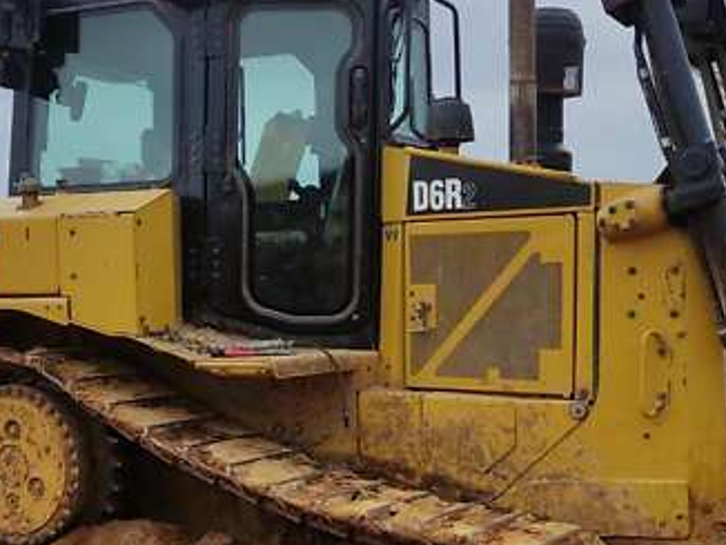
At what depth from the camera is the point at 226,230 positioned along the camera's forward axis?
587 cm

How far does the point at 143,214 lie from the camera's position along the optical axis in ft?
18.7

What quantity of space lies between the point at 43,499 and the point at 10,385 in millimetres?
501

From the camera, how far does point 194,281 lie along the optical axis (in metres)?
5.91

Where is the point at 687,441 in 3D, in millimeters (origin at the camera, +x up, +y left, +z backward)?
(-607, -1165, -5012)

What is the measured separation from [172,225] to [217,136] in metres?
0.41

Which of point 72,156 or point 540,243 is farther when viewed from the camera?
point 72,156

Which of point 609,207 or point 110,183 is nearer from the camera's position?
point 609,207

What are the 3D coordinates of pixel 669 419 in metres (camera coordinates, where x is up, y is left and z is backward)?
(-0.53, -1.10, -5.02)

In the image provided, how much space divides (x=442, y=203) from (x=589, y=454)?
1146mm

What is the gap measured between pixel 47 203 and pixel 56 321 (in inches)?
22.9

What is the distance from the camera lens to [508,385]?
5322 mm

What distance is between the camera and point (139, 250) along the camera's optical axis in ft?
18.5

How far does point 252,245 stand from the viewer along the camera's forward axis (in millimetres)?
5852

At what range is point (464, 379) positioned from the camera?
214 inches

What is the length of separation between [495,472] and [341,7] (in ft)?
6.47

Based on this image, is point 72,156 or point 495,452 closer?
point 495,452

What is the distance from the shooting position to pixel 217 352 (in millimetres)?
5401

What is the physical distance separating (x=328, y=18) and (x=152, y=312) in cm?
138

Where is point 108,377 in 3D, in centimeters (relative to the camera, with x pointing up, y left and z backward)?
(-42, 103, -568)

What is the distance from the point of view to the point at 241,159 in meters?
5.87
